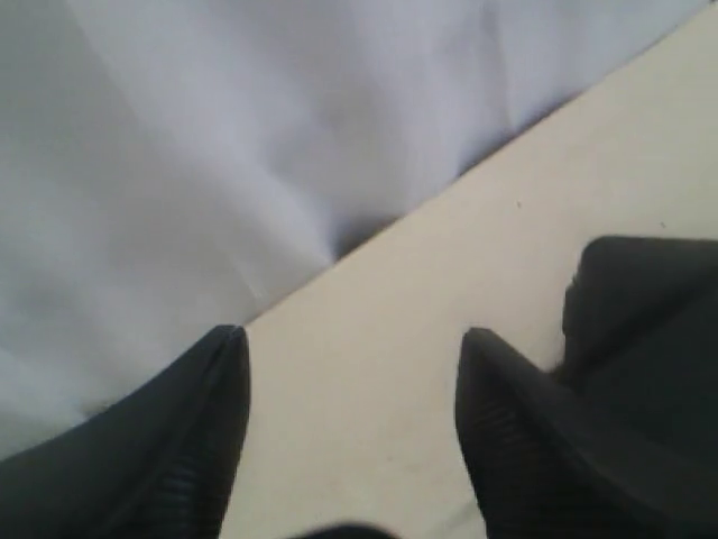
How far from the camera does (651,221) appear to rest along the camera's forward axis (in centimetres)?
35.8

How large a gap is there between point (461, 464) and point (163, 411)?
9.62 inches

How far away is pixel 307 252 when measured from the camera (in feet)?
1.345

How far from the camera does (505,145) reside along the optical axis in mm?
467

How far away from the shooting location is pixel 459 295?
36.4cm

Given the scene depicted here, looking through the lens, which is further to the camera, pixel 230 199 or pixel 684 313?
pixel 230 199

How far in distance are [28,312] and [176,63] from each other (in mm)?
166

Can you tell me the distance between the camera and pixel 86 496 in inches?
2.17

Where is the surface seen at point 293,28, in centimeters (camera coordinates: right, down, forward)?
(-3.6, -12.4, 31.9)

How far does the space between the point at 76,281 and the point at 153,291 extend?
0.046m

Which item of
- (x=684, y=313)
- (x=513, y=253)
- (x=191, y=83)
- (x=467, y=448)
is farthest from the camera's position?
(x=513, y=253)

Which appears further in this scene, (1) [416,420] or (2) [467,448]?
(1) [416,420]

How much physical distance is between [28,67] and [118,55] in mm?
40

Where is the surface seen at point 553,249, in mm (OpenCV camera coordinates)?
(130, 4, 366)

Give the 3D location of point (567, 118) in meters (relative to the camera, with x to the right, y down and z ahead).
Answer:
(0.170, -0.102, 0.450)

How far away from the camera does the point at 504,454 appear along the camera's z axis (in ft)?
0.293

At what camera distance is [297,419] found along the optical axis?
0.339m

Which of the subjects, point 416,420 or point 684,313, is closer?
point 684,313

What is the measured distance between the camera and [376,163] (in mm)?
404

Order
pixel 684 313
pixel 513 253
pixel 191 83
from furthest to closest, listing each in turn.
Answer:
pixel 513 253
pixel 191 83
pixel 684 313

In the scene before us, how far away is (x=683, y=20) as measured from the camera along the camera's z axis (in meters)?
0.491

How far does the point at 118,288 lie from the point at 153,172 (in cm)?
7.9

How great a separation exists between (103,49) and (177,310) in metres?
0.173
